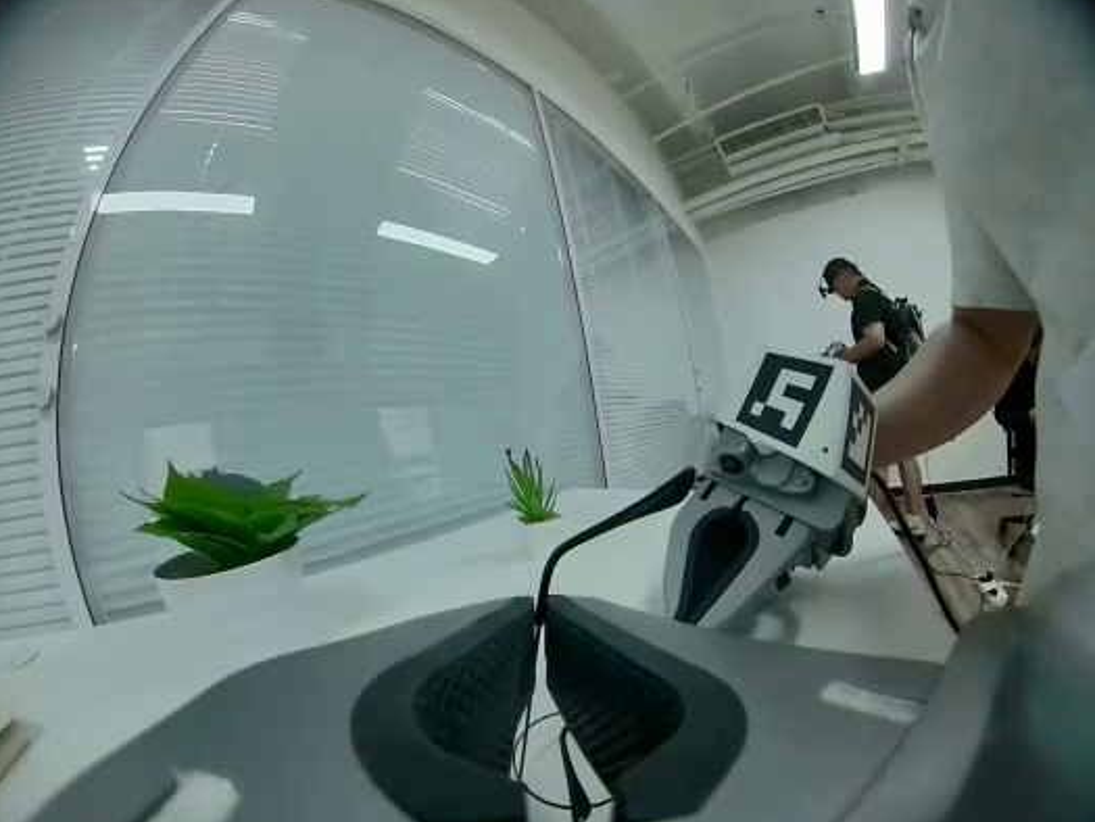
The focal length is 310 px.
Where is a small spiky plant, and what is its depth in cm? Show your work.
Pixel: (532, 482)
Opposite edges: (527, 448), (536, 523)
Span in pixels = √((536 - 527)² + (523 - 448)²) = 76 px
True span ≈ 9.0 cm
Distance = focal length · true span / span in pixels = 310 · 9.0 / 76 = 36.7 cm
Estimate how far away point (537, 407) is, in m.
0.74
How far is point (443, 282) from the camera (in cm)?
58.0
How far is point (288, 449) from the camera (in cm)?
38.0
